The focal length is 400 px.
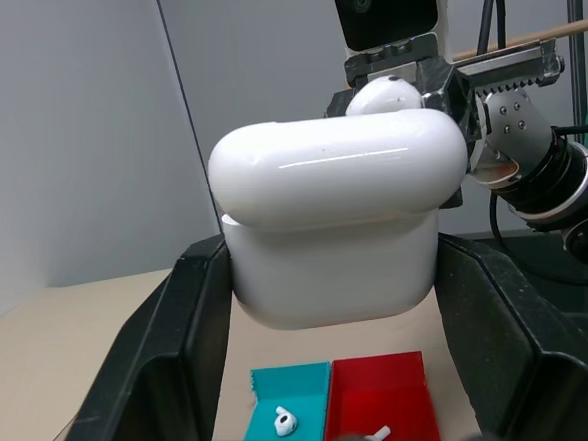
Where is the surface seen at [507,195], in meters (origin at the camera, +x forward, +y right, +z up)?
(0.287, 0.156, 0.018)

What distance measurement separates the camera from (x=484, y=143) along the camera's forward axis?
0.243 metres

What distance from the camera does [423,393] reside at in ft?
1.011

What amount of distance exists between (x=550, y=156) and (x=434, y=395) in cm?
19.8

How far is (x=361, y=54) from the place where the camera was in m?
0.162

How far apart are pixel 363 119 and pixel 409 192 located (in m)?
0.016

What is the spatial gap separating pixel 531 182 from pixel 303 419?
245mm

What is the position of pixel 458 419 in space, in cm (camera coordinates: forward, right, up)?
(27.8, 11.7, -14.2)

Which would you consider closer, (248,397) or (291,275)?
(291,275)

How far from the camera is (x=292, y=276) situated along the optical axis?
88 mm

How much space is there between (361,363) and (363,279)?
0.263 m

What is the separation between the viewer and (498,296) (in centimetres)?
6.6

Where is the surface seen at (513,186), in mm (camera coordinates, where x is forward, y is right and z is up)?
(276, 154, 24)

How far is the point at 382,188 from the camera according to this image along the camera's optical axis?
0.071 m

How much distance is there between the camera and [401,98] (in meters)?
0.120

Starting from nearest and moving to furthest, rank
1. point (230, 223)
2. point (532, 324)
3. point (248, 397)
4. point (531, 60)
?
point (532, 324) → point (230, 223) → point (531, 60) → point (248, 397)

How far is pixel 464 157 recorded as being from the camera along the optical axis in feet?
0.244

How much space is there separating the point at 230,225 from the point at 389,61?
0.356 feet

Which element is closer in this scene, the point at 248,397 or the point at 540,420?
the point at 540,420

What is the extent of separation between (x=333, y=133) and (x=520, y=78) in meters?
0.162

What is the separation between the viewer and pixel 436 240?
8.9cm

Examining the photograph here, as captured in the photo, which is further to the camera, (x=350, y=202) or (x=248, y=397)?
(x=248, y=397)

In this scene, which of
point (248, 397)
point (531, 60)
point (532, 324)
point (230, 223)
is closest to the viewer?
point (532, 324)
